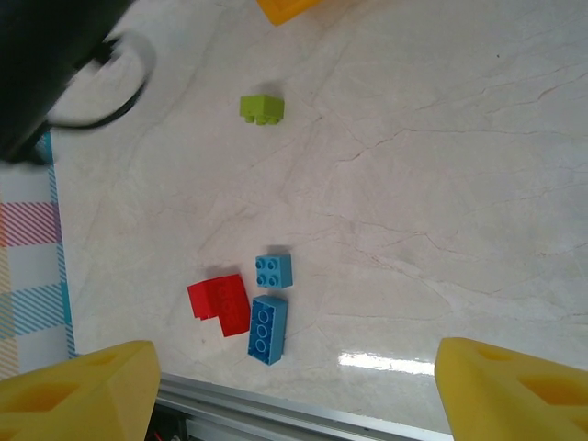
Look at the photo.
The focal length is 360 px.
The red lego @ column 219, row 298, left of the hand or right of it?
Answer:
left
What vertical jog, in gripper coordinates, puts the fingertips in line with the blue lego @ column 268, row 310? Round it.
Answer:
down 17 centimetres
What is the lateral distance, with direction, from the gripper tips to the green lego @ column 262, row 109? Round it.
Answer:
left 3 centimetres
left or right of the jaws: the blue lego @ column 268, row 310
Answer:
left
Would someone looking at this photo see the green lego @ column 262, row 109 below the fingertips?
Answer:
no
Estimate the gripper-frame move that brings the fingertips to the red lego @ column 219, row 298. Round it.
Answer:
left 8 centimetres, down 18 centimetres, forward 26 centimetres
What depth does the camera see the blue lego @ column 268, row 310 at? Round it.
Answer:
37 centimetres
